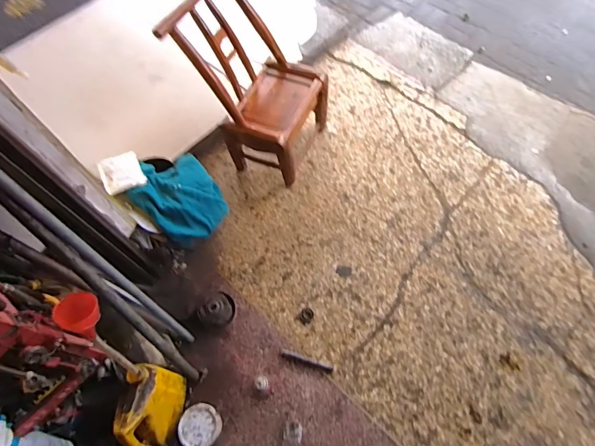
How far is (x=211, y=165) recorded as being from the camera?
1.77m

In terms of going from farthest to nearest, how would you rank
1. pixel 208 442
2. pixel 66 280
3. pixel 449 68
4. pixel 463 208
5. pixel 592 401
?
1. pixel 449 68
2. pixel 463 208
3. pixel 592 401
4. pixel 208 442
5. pixel 66 280

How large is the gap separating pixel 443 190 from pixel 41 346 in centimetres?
155.9

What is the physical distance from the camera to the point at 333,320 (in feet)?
4.89

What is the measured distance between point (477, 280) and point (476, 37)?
1657 mm

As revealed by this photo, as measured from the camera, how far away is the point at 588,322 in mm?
1503

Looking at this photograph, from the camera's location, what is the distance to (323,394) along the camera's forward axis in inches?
54.45

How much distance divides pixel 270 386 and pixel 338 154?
103.0cm

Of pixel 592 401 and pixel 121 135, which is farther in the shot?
pixel 121 135

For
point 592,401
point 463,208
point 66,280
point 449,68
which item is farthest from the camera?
point 449,68

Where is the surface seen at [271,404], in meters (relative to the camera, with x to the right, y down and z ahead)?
(-0.089, 0.623, 1.368)

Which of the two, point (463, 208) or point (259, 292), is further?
point (463, 208)

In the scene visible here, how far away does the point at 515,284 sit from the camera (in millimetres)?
1562

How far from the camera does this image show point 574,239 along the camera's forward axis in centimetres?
172.0

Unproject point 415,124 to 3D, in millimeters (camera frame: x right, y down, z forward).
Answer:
(585, -489, 1909)

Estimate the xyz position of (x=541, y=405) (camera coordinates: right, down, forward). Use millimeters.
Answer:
(869, 648, 1386)

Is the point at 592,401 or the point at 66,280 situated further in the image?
the point at 592,401

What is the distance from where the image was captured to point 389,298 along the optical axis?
1.53 meters

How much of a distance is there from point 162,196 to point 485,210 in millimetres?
1345

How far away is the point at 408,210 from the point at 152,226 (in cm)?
104.3

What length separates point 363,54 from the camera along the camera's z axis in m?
2.13

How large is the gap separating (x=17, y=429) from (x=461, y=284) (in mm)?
1458

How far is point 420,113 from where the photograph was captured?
6.367 feet
